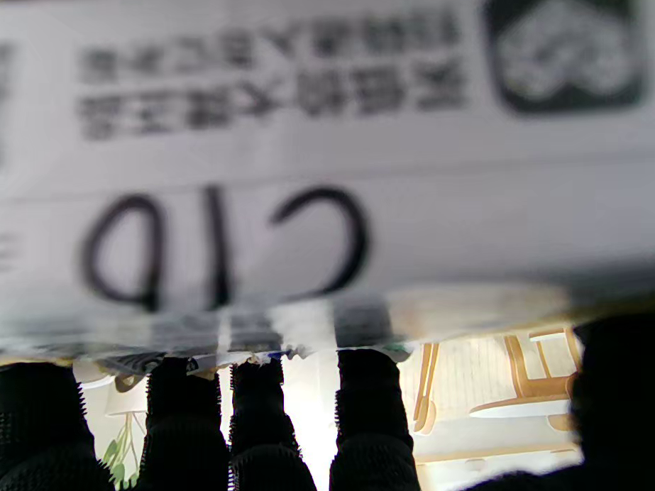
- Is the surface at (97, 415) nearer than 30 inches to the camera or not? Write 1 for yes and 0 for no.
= 1
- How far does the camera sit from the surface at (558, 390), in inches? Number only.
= 24.7
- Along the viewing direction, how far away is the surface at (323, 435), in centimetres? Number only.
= 50.1
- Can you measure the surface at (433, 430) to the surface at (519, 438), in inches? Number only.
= 5.0
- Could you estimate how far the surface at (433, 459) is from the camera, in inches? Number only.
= 21.9
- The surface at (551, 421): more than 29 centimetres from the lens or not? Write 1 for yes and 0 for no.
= 1
